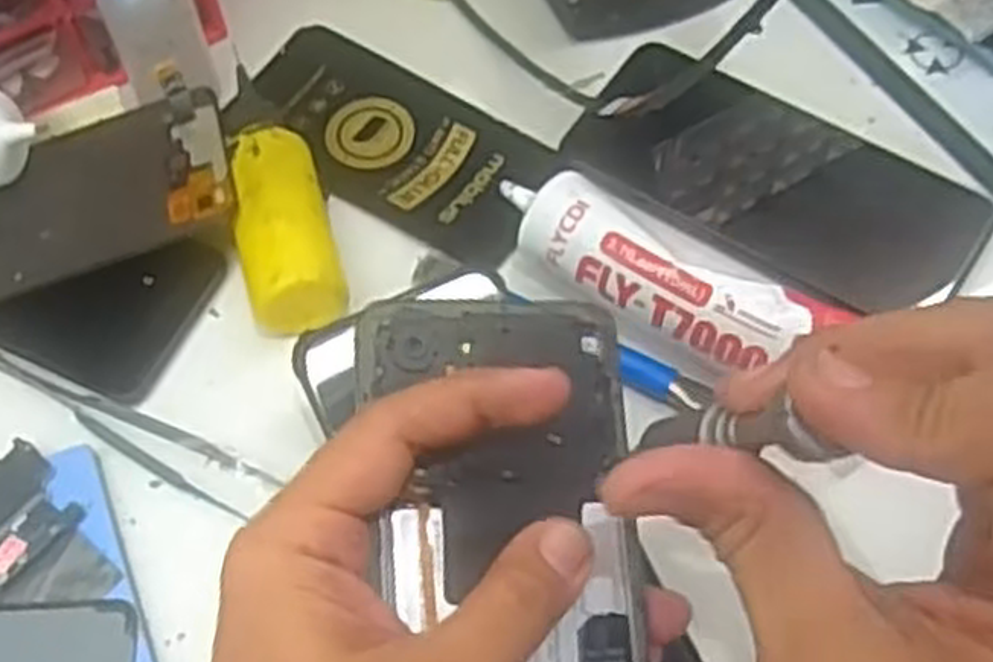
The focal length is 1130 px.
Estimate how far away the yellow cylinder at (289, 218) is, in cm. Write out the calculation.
Opposite edges: (256, 126), (306, 331)
True span ≈ 8.0 cm
Span in the image = sqrt((306 - 256)^2 + (331 - 126)^2) = 211 px
Distance from the camera = focal length * true span / span in the image = 1130 * 8.0 / 211 = 42.8 cm
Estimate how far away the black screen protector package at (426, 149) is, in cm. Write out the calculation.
Opposite edges: (254, 75), (521, 220)
True span ≈ 12.7 cm
Span in the image = sqrt((521 - 254)^2 + (220 - 75)^2) = 304 px
Distance from the camera = focal length * true span / span in the image = 1130 * 12.7 / 304 = 47.2 cm
